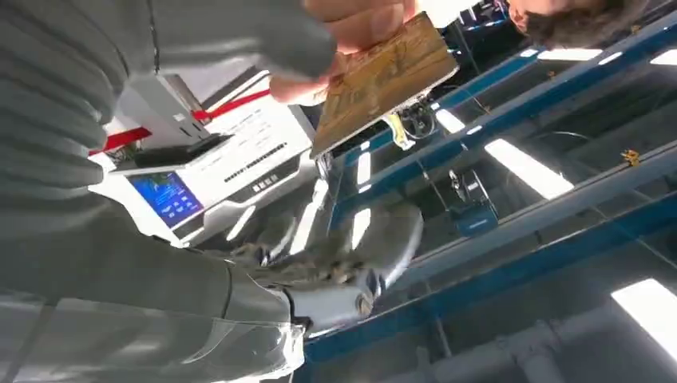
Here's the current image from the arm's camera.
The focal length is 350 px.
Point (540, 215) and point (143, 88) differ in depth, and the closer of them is point (143, 88).
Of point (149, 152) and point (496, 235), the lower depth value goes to point (149, 152).
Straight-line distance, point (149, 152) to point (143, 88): 0.25 m.
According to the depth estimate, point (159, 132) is 1.35 m from the camera.
